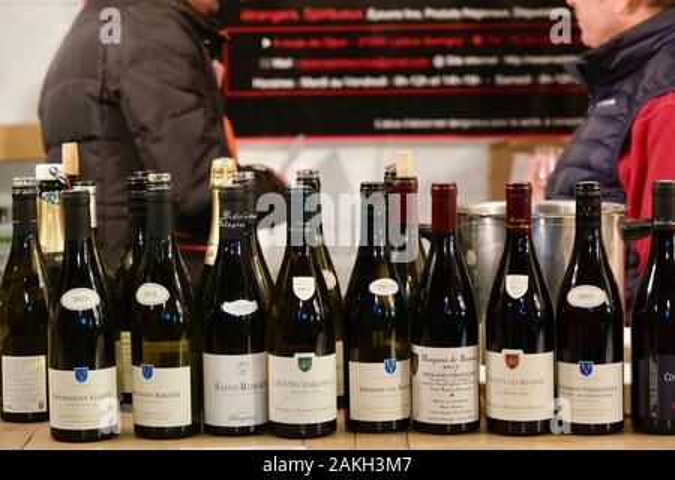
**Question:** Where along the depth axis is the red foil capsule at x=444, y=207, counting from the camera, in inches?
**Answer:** About 75.5 in.

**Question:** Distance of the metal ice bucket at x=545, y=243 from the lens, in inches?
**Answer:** About 85.9 in.

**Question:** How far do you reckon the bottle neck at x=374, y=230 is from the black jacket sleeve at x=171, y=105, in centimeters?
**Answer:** About 127.8 cm.

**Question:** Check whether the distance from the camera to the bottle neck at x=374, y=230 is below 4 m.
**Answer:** Yep.

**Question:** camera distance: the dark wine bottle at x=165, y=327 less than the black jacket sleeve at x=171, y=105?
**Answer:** Yep.

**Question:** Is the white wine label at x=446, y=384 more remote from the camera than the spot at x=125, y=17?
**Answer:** Nope.

